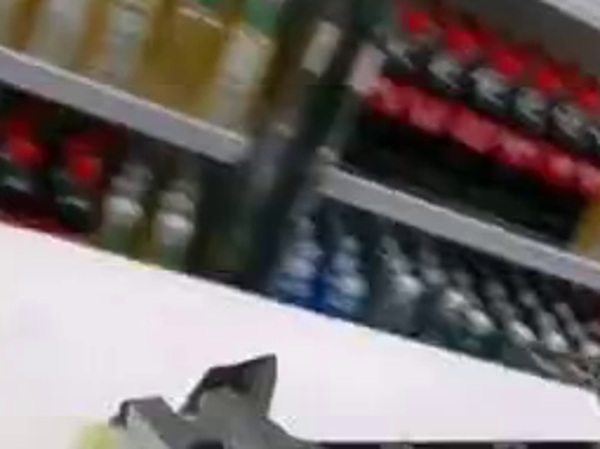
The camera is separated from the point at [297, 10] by 99 cm.
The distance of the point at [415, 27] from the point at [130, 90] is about 38 cm.
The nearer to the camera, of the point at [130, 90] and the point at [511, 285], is the point at [130, 90].
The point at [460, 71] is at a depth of 105 cm.
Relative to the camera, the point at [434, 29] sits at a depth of 102 cm.
